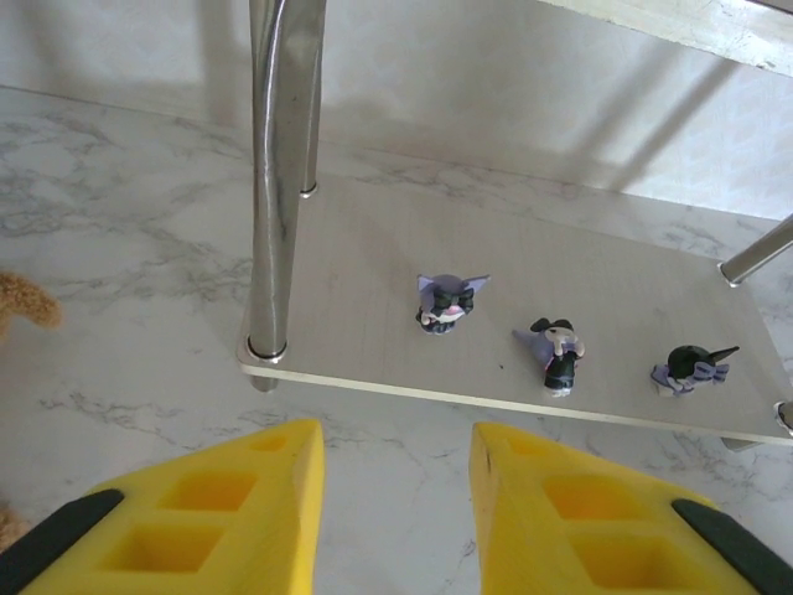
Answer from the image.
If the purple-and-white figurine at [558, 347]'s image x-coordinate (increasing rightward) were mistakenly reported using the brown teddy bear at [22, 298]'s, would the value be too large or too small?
too small

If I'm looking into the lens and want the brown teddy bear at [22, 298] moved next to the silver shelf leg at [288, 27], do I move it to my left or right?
left

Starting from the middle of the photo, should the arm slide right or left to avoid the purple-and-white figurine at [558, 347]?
left

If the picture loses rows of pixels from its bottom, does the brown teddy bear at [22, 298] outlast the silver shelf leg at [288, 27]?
no

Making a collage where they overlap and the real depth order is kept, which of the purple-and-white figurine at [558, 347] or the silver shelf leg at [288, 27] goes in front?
the silver shelf leg

